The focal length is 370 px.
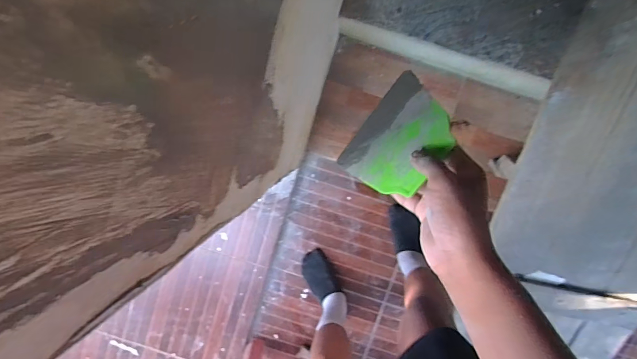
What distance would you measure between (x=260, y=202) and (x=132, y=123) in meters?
0.989

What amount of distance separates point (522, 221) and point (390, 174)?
911 mm

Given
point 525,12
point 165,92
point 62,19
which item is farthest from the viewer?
point 525,12

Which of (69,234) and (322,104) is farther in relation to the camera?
(322,104)

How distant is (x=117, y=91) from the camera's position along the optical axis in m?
0.146

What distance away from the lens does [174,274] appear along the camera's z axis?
3.906 feet

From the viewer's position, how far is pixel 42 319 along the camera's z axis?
14.7cm

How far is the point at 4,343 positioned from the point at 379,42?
1.151m

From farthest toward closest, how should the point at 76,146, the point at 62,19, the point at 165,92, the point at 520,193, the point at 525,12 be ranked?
the point at 520,193
the point at 525,12
the point at 165,92
the point at 76,146
the point at 62,19

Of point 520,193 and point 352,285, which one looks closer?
point 520,193

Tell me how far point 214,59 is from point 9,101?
6.24 inches

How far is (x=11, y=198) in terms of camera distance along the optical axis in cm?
11.2

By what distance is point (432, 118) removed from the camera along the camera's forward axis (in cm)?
36.1

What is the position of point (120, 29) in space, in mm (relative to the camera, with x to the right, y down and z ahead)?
(-74, -56, 137)

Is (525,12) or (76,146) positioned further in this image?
(525,12)

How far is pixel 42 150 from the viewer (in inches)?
4.67

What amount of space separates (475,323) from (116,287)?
26.9cm

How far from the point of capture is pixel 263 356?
120.5 cm

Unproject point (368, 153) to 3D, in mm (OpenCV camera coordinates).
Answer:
(56, -28, 406)

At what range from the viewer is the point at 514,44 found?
89.0 cm

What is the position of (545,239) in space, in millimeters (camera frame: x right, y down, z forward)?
(687, 180, 1107)

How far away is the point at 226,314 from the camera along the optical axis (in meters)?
1.208

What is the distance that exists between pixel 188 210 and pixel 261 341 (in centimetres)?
107.9
